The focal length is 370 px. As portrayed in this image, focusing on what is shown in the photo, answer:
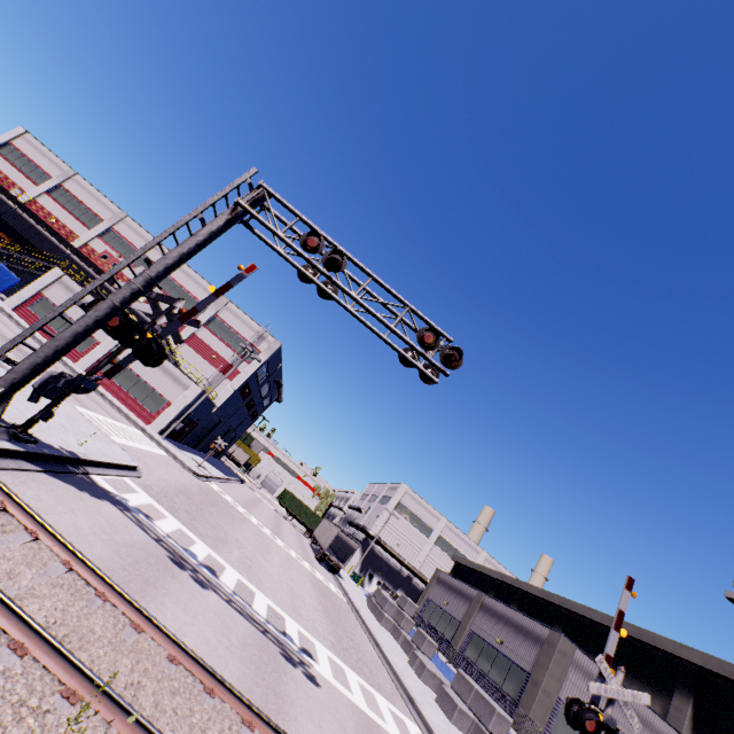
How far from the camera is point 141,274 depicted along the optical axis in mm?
9406

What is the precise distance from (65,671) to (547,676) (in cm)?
2271

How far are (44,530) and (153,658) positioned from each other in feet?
9.30

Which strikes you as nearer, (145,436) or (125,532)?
(125,532)

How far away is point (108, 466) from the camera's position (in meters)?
13.0

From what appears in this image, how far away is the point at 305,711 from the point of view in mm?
8375

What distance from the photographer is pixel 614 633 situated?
10789 millimetres

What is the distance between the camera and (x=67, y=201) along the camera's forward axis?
42812mm

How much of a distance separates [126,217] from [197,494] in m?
38.4

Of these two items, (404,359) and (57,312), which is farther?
(404,359)

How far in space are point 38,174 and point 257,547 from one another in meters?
51.0

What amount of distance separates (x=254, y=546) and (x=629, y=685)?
980 inches

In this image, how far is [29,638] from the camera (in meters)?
4.25

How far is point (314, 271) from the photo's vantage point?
38.2 ft

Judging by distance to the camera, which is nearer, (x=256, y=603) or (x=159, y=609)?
(x=159, y=609)

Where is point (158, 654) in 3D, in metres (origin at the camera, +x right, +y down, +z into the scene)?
(-3.37, 4.66, 5.95)

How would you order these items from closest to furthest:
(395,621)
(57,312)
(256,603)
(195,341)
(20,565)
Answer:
(20,565) → (57,312) → (256,603) → (395,621) → (195,341)

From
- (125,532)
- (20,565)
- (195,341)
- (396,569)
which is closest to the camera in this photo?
(20,565)

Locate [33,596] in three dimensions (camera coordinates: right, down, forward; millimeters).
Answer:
(-4592, 3170, 5059)

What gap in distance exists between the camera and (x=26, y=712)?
366 centimetres

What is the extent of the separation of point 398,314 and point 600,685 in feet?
38.8

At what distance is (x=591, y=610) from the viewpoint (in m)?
27.7

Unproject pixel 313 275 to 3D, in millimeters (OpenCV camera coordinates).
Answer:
(-1681, -2874, 11570)
